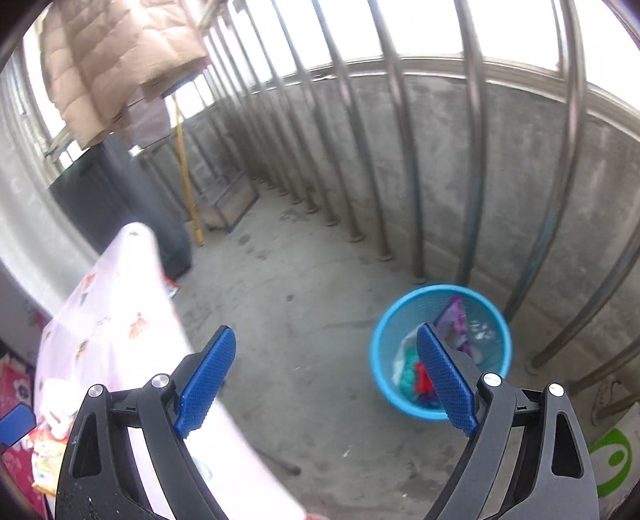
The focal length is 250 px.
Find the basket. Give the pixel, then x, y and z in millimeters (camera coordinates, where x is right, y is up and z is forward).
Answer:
(379, 364), at (99, -175, 390)

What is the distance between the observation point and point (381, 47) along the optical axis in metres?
0.284

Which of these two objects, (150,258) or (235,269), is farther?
(235,269)

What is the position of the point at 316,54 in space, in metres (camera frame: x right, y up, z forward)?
(-0.013, 0.528, 0.492)

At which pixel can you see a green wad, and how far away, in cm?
(409,376), 42.7 cm

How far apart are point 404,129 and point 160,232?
3.351 feet

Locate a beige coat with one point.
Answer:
(115,54)

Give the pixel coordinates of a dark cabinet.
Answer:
[110, 197]

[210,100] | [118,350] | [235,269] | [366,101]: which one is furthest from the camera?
[210,100]

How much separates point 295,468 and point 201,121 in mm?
1731

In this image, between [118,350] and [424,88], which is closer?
[118,350]

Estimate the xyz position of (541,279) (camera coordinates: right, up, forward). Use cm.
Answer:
(48.1, -4.2, 39.1)

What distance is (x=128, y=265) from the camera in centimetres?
39.1

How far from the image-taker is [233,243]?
112.8 cm

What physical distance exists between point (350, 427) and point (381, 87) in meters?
0.794

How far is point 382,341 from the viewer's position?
42.7 cm

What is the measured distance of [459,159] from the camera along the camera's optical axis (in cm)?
45.2

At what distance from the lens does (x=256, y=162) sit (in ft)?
4.363

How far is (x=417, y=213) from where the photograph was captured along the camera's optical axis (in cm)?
51.8

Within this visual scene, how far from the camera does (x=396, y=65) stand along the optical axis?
1.008ft

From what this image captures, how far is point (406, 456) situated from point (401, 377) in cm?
20.5
